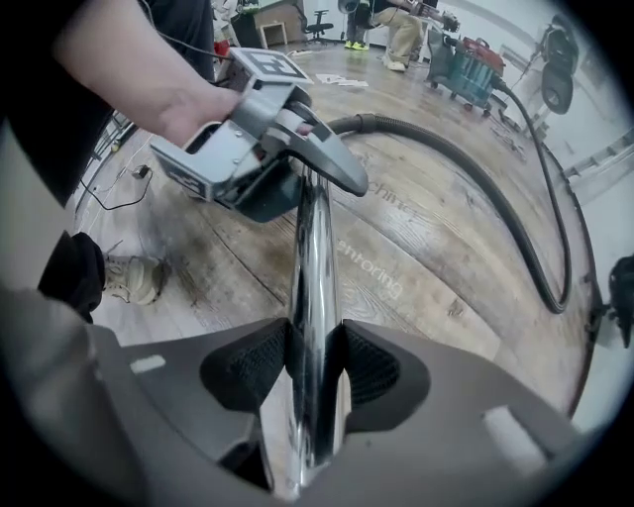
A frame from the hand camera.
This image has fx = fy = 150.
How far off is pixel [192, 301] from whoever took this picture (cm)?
22.7 cm
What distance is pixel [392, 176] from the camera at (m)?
0.283 m
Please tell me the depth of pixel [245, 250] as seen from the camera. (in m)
0.251 m
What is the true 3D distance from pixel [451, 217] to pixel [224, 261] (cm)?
45.4 cm
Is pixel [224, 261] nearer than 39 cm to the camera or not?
yes
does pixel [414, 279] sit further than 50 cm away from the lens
no
